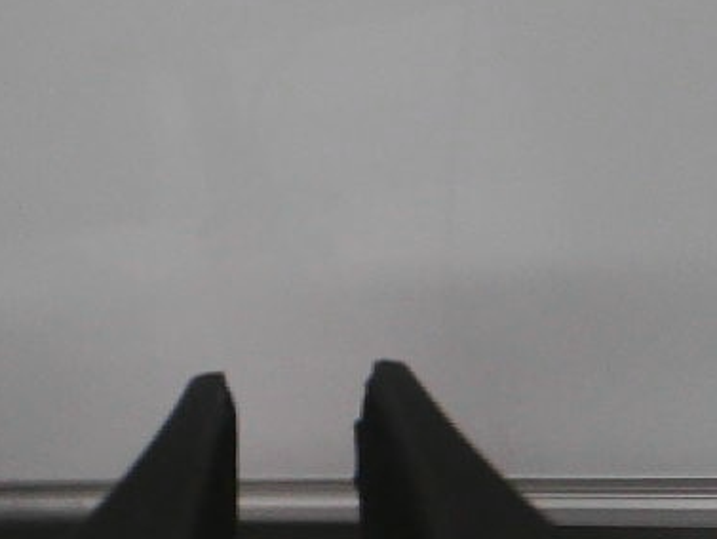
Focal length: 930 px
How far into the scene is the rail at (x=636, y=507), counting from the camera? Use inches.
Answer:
Roughly 13.3 in from the viewpoint.
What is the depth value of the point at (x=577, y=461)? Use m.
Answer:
Around 0.337 m.
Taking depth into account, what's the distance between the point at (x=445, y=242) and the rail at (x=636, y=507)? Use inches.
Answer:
Roughly 4.7 in in a straight line.
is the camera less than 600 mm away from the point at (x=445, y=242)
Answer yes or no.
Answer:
yes
